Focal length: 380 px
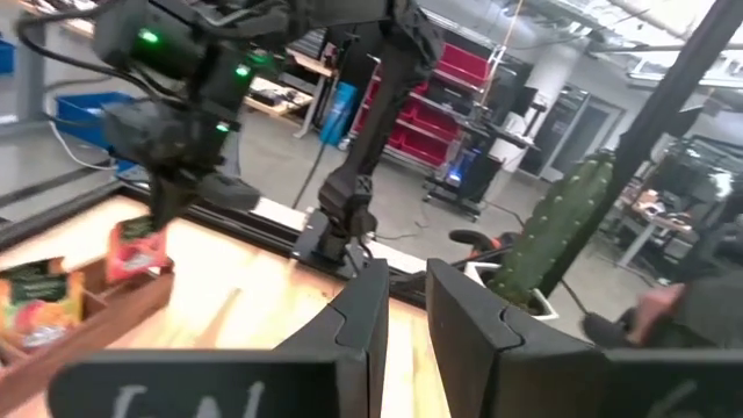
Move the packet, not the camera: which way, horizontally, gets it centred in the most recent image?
Right
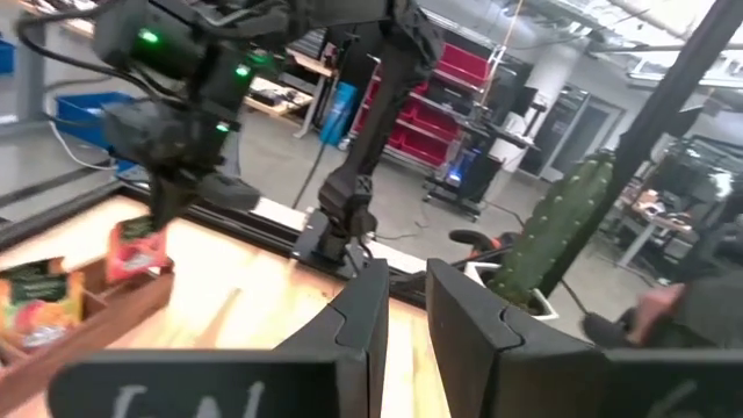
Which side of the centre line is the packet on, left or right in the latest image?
Left
